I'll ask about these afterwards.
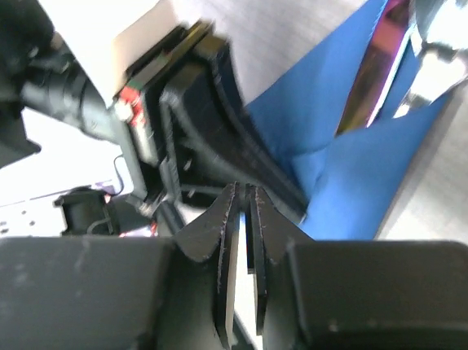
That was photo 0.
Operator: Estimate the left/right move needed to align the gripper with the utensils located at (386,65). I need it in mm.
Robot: 66 millimetres right, approximately.
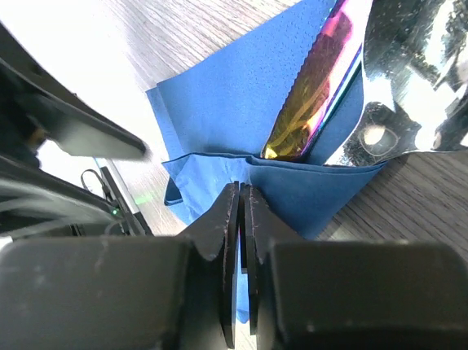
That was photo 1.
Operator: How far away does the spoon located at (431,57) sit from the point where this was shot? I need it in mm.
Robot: I'd estimate 71 millimetres.
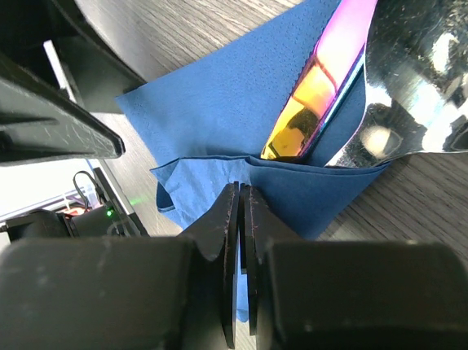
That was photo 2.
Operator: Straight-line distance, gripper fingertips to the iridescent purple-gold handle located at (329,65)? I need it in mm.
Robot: 74 millimetres from the fingertips.
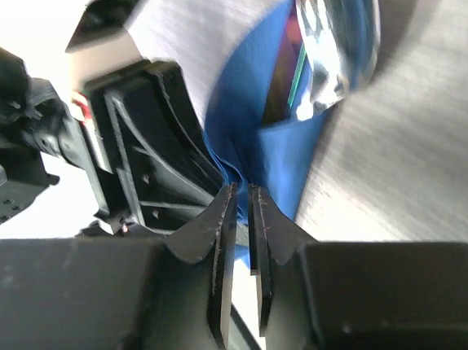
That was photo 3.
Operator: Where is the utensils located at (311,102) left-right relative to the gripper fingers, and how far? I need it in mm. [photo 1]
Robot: Maybe 24 millimetres right.
